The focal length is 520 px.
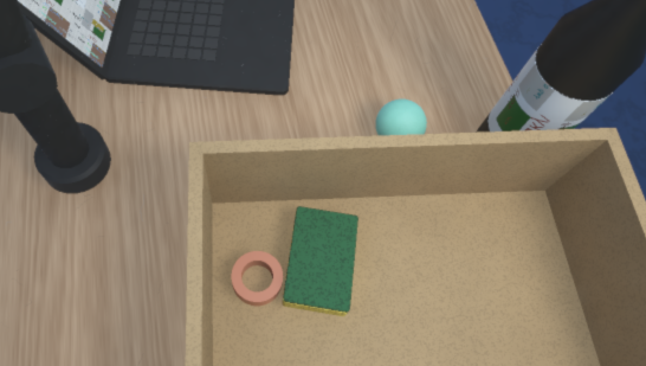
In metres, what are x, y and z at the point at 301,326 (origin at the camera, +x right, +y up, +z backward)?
(-0.024, -0.142, -0.525)

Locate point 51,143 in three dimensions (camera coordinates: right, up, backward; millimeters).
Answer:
(-265, 38, -481)

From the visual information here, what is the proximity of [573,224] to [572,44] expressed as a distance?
0.661 feet

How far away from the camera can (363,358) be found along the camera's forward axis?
20.47 inches

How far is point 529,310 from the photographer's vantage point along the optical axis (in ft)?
1.84

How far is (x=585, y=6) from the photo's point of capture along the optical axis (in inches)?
18.18

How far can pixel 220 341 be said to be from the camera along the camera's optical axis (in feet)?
1.67

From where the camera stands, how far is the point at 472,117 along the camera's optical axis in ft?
2.16

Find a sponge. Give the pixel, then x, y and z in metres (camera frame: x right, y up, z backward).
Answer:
[321,262], at (-0.004, -0.079, -0.526)

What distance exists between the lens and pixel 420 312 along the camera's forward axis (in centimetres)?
54.6

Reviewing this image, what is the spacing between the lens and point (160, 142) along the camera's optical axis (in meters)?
0.59

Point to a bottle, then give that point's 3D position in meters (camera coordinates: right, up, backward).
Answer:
[601, 38], at (0.222, 0.117, -0.446)

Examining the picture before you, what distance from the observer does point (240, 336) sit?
0.51m
